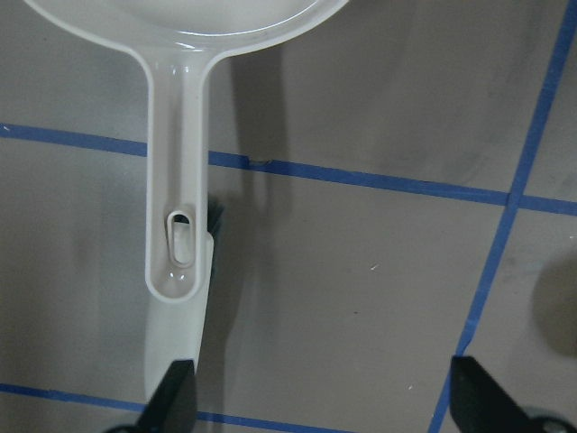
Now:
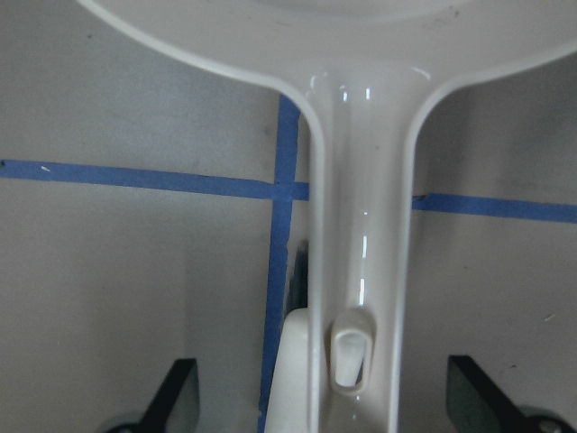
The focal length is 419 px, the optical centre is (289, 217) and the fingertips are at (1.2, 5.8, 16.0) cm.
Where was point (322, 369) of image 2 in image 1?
[164, 246]
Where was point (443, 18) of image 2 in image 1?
[256, 36]
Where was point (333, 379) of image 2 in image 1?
[171, 254]
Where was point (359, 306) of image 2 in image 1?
[189, 203]
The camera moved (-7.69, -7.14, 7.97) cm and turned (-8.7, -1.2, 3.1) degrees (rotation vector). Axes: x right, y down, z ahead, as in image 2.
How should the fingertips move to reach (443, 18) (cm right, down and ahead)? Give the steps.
Match in image 1: (256, 36)
Lens distortion: small
With the camera's turn undone = (256, 36) rotated by (8.7, 1.2, -3.1) degrees = (250, -43)
Shift in x = 250 − 443 = -193 px
Pixels from centre = 250 − 289 = -39 px
Depth = (focal length × move right − pixels from centre × move ahead) ÷ shift = (419 × (-7.69) − (-39) × 7.97) ÷ (-193) = (-3222.11 − (-310.83)) ÷ (-193) = -2911.28 ÷ (-193) = 15.1 cm
Right of the camera = (x − centre x) × depth ÷ focal length = (443 − 289) × 15.1 ÷ 419 = 5.5 cm
Down from the camera = (y − centre y) × depth ÷ focal length = (18 − 217) × 15.1 ÷ 419 = -7.2 cm
From the fingertips = (right, down, depth) − fingertips = (5.5, -7.2, 15.1) − (1.2, 5.8, 16.0) = (4.3, -13.0, -0.9) cm
Between the fingers? no
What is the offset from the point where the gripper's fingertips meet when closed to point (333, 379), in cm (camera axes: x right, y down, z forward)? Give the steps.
Match in image 1: (171, 254)
Lens distortion: small
With the camera's turn undone = (171, 254) rotated by (8.7, 1.2, -3.1) degrees = (181, 196)
Shift in y = 196 − 379 = -183 px
Pixels from centre = 196 − 217 = -21 px
Depth = (focal length × move down − pixels from centre × move ahead) ÷ shift = (419 × (-7.14) − (-21) × 7.97) ÷ (-183) = (-2991.66 − (-167.37)) ÷ (-183) = -2824.29 ÷ (-183) = 15.4 cm
Right of the camera = (x − centre x) × depth ÷ focal length = (333 − 289) × 15.4 ÷ 419 = 1.6 cm
Down from the camera = (y − centre y) × depth ÷ focal length = (379 − 217) × 15.4 ÷ 419 = 6.0 cm
From the fingertips = (right, down, depth) − fingertips = (1.6, 6.0, 15.4) − (1.2, 5.8, 16.0) = (0.4, 0.2, -0.6) cm
Between the fingers? yes
